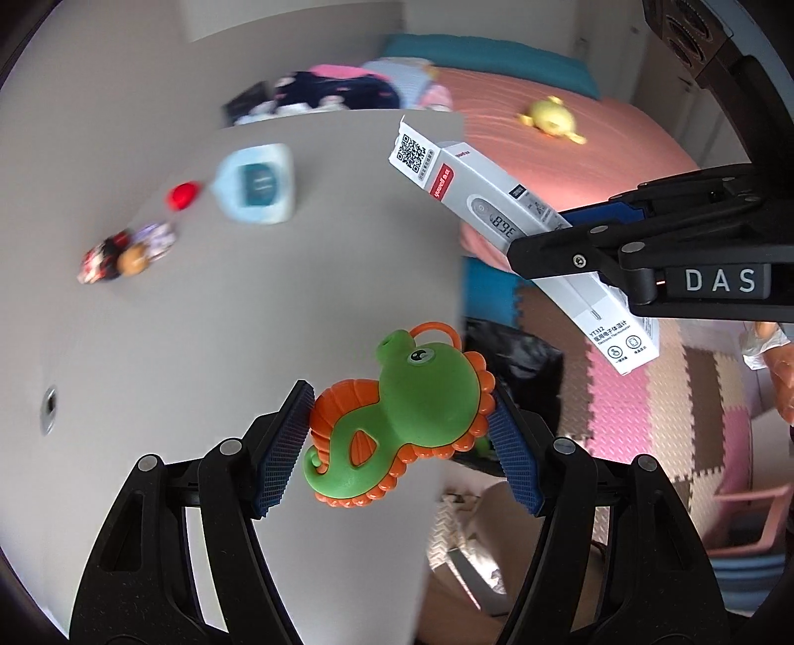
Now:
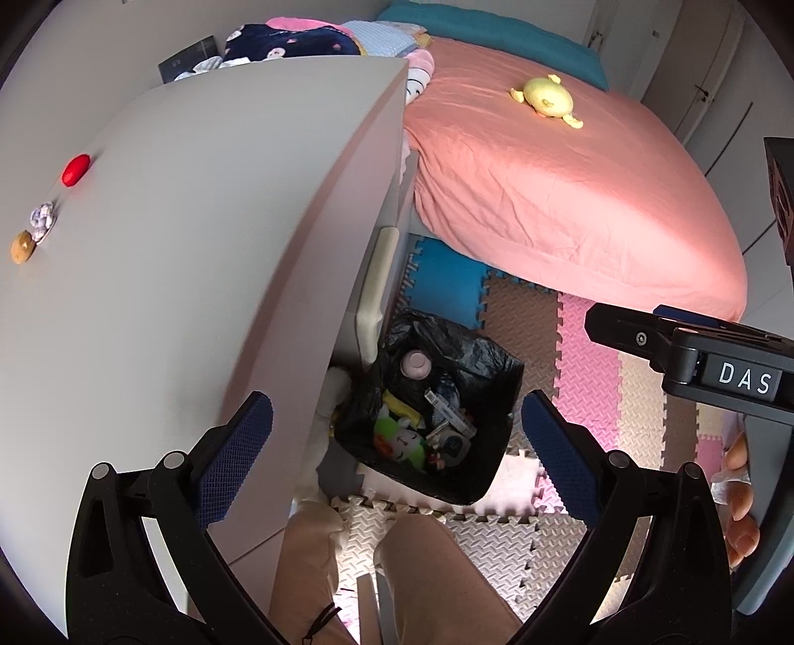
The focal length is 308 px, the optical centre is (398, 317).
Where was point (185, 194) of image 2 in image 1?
[358, 217]
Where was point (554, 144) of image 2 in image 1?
[564, 162]
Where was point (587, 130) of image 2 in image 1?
[590, 144]
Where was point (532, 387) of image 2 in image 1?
[568, 377]
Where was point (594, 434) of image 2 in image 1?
[628, 414]
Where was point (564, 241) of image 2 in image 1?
hidden
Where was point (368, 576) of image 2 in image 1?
[445, 565]
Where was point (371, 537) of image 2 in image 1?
[443, 529]
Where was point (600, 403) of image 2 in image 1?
[630, 386]
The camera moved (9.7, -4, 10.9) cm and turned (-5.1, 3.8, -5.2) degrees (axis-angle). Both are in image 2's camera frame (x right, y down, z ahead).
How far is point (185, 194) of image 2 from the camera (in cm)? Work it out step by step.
In image 1: (358, 217)
Lens distortion: too large to triangulate
Estimated depth ≈ 15.6 cm
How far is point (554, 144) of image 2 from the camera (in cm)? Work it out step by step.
In image 1: (564, 162)
Lens distortion: too large to triangulate
Estimated depth ≈ 69.2 cm
